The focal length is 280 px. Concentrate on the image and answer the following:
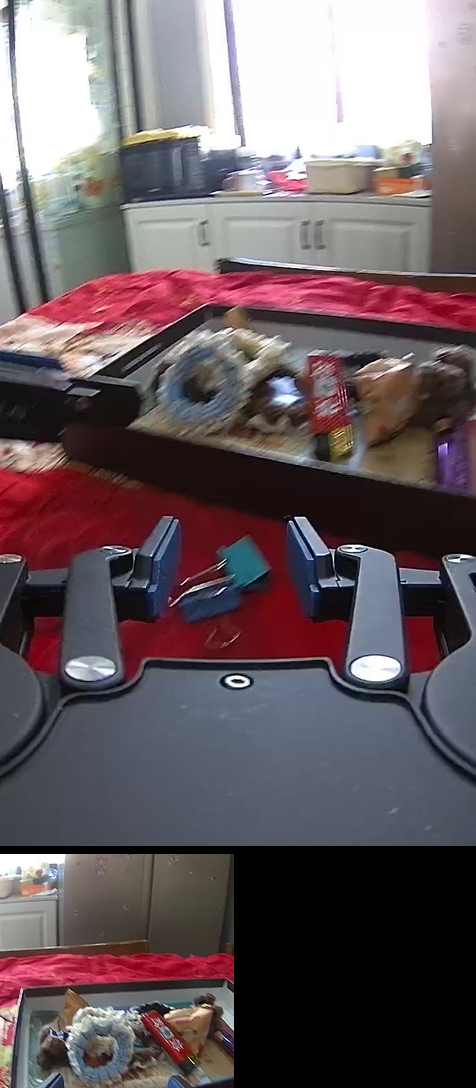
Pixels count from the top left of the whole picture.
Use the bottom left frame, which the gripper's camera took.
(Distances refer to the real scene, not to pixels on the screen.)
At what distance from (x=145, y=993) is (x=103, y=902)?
104.6 cm

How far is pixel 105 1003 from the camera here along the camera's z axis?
389mm

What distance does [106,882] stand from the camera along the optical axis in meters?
1.341

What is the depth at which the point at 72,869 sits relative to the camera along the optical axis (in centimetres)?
127.9

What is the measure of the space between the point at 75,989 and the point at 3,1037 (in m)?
0.117

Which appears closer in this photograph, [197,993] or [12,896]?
[197,993]

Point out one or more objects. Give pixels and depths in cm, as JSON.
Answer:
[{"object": "fridge", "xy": [148, 858], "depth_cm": 134.3}, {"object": "red flat pack", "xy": [165, 1038], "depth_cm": 28.4}, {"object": "blue-white frilly scrunchie", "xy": [101, 1045], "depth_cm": 26.2}]

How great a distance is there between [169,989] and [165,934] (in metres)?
1.124

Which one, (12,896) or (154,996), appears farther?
(12,896)

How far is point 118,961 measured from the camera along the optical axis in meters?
0.579

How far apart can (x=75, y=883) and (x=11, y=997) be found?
1.001m

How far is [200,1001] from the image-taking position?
13.78 inches

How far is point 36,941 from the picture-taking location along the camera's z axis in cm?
169.9

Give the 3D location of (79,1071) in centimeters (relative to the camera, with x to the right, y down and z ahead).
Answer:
(-3.4, 8.7, 23.4)

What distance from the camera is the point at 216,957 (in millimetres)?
655

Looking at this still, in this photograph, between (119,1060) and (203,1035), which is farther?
(203,1035)

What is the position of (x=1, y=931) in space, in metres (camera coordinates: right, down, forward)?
(-0.708, -0.260, 1.625)

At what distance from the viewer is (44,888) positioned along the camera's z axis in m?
1.740
